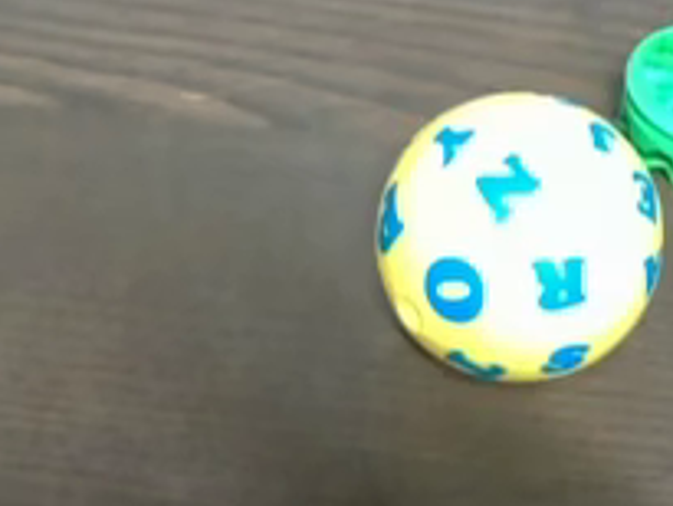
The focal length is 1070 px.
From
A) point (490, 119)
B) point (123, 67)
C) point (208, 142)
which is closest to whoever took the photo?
point (490, 119)

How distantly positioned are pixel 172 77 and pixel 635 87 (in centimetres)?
13.7

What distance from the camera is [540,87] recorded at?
328 mm

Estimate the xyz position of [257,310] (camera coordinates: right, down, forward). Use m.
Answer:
(-0.019, 0.014, 0.271)

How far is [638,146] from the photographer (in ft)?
0.99

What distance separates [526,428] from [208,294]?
86mm

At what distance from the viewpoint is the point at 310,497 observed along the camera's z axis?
23.8cm

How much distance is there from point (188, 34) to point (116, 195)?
0.07 metres

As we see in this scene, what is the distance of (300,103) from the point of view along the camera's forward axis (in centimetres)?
32.1

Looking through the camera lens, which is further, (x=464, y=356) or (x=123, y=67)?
(x=123, y=67)

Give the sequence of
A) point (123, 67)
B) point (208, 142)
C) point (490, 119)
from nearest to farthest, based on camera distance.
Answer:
point (490, 119), point (208, 142), point (123, 67)

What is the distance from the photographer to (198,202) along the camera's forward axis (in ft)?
0.97

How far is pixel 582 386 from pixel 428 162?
72mm

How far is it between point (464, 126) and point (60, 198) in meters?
0.12

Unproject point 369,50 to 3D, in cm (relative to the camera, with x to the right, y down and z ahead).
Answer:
(1.1, -6.4, 33.6)

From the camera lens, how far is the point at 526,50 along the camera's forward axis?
1.109 feet

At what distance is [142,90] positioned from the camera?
322 mm

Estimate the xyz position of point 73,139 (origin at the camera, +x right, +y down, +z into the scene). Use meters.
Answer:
(-0.073, -0.032, 0.308)

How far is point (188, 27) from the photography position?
0.34 m

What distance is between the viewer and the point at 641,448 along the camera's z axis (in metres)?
0.25

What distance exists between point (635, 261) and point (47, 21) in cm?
20.9

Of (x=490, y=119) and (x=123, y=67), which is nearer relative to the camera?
(x=490, y=119)
